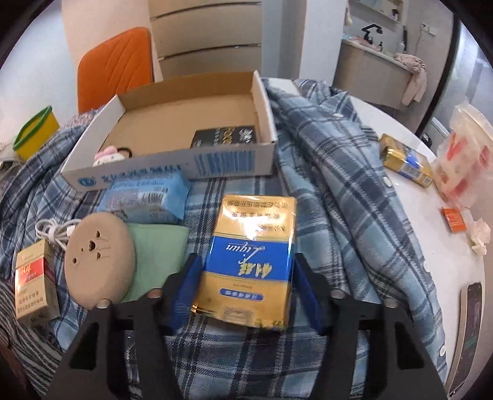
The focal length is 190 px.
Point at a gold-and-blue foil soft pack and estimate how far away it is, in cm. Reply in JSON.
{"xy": [253, 262], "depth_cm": 10.5}
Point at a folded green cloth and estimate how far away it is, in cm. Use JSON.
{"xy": [157, 252], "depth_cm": 12.4}
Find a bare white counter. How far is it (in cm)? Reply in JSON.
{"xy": [401, 197], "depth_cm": 16.4}
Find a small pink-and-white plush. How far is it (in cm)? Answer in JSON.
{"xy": [109, 157], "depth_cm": 16.2}
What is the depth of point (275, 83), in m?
0.32
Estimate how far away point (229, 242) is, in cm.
11.6
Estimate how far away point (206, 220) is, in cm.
15.0
